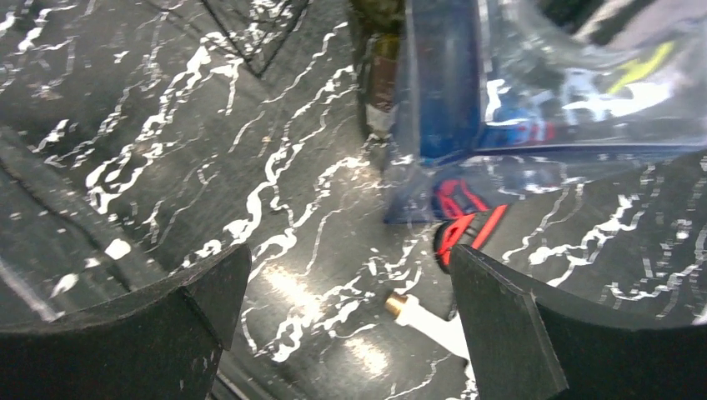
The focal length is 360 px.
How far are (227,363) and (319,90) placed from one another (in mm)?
279

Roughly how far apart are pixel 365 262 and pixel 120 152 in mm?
272

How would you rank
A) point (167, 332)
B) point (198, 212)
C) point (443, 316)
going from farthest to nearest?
1. point (198, 212)
2. point (443, 316)
3. point (167, 332)

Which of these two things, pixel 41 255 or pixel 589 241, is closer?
pixel 589 241

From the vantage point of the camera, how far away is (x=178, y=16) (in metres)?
0.378

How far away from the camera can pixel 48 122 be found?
1.220 ft

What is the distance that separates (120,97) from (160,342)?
14.93 inches

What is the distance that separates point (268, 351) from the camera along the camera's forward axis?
1.105 feet

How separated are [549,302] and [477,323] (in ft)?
0.129

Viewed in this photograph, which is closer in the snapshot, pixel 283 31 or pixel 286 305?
pixel 286 305

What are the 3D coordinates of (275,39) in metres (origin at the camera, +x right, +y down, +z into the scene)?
(-0.081, -0.169, 0.369)

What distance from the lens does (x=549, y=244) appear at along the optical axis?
13.18 inches

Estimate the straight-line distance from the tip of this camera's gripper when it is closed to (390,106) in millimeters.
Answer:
139

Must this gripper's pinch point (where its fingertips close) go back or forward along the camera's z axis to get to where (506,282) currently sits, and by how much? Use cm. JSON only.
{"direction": "back", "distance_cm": 5.3}

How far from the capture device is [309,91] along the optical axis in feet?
1.188

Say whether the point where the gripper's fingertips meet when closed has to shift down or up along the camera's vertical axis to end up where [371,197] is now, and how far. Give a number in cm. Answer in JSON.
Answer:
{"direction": "up", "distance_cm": 2.5}

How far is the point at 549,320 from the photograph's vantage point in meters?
0.075

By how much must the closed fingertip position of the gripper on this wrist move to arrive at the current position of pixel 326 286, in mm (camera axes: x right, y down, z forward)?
(-24, 59, 191)

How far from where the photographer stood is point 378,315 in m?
0.336

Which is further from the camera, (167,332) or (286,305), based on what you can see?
(286,305)

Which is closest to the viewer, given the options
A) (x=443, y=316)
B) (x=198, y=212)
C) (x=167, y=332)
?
(x=167, y=332)

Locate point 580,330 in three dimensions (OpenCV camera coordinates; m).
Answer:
(0.041, 0.023, 0.064)

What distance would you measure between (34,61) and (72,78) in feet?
0.157

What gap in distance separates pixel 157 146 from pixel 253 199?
116mm

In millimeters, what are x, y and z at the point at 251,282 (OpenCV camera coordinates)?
(-98, 76, 344)

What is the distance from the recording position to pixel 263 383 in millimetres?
335

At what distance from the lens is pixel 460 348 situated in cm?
31.0
